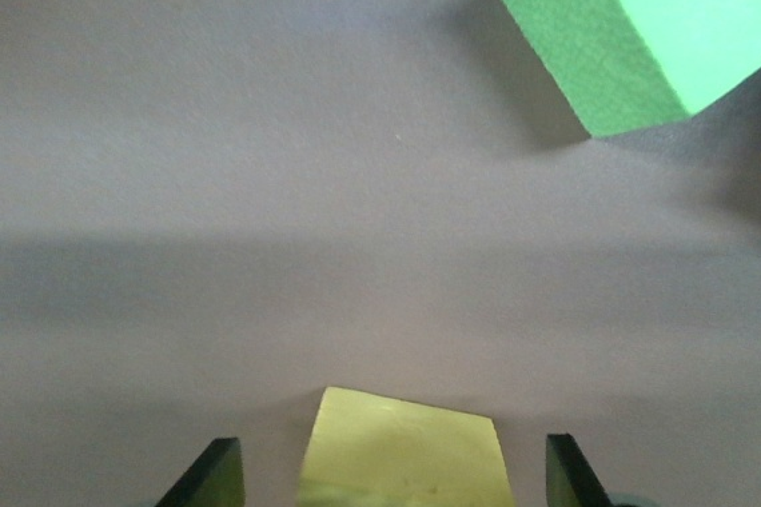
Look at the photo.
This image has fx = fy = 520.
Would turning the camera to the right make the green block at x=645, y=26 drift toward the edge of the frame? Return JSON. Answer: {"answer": "no"}
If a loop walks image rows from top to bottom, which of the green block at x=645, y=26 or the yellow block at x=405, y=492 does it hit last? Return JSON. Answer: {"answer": "the yellow block"}
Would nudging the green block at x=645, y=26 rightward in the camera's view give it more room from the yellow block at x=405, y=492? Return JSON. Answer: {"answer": "yes"}
